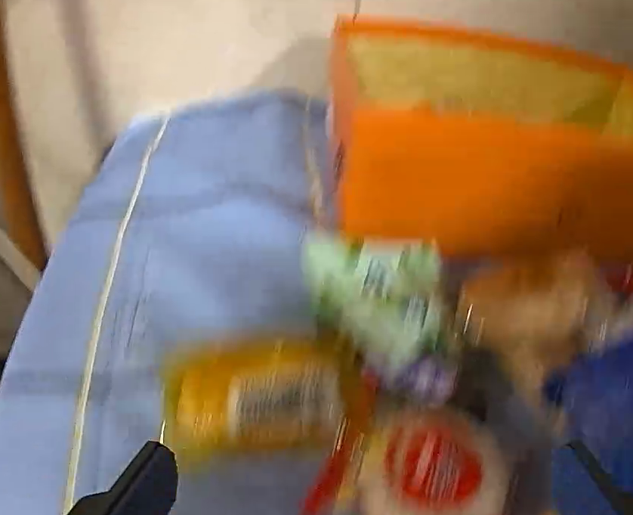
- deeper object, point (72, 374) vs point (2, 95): point (2, 95)
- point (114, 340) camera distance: 26.9 cm
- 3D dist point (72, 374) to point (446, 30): 42.1 cm
